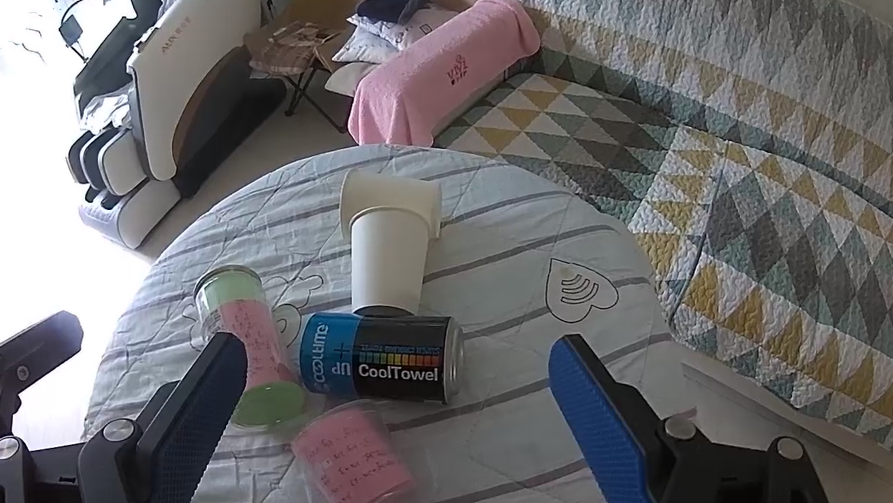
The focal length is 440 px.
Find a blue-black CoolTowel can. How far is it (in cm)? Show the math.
Position in the image: (350, 355)
Opposite edges: (378, 398), (383, 317)
Size in the image = sqrt((383 - 378)**2 + (398 - 317)**2) = 81 px
True size ~ 5.7 cm
Distance from the camera = focal length * true size / size in the image = 440 * 5.7 / 81 = 31.0 cm
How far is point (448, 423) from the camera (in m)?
0.301
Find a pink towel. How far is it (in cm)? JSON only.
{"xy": [417, 89], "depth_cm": 95.9}
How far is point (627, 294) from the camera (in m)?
0.335
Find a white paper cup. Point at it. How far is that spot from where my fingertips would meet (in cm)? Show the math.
Where the fingertips would meet: pixel (399, 345), depth ~ 12.9 cm
White paper cup: pixel (389, 238), depth ~ 35.8 cm
Forward = object depth - fingertip depth = 35.8 - 12.9 = 22.9 cm
Right of the fingertips ~ -0.6 cm
Down from the fingertips ~ -2.4 cm
Distance = sqrt(forward**2 + right**2 + down**2) = sqrt(22.9**2 + (-0.6)**2 + (-2.4)**2) = 23.0 cm
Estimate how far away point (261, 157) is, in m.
1.859
